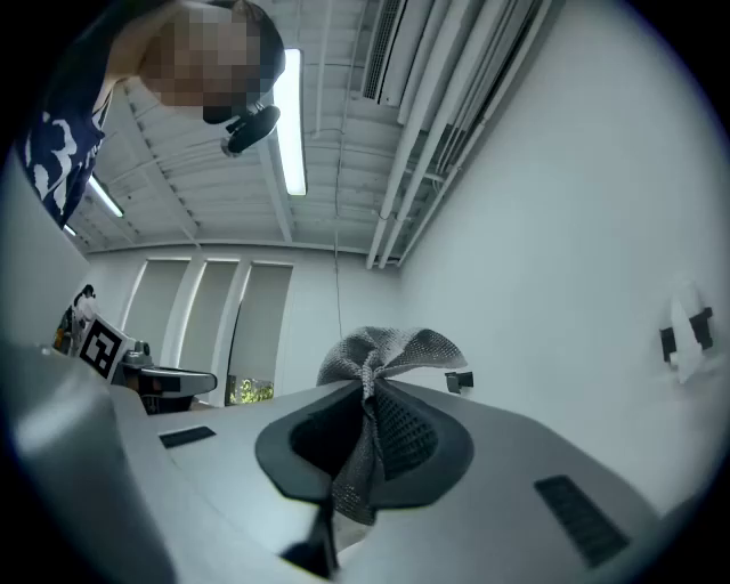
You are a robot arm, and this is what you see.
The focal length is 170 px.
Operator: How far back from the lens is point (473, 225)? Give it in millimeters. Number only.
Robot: 1156
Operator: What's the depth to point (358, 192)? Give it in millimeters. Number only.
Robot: 1986
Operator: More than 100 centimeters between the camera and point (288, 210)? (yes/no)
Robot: Yes
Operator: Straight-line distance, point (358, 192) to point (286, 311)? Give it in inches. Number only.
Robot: 74.2
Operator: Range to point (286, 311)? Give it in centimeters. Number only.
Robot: 232.7
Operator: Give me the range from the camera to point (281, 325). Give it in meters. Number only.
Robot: 2.322
